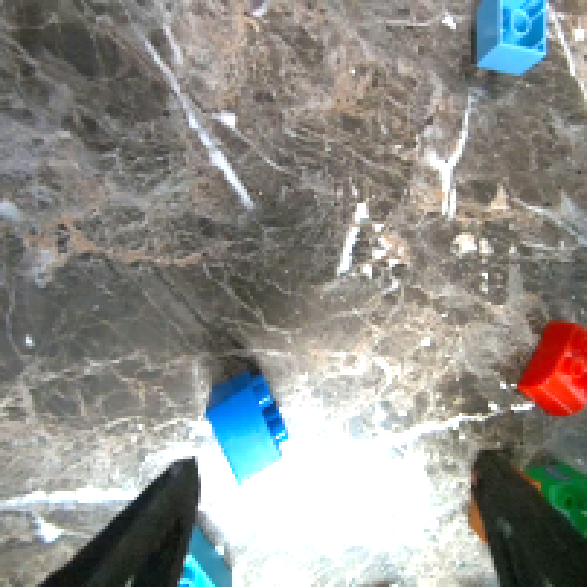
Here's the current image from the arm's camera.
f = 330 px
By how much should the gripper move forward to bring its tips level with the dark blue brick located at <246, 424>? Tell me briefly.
0.032 m ahead.
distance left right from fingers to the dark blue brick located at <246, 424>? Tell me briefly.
0.034 m left, more or less.
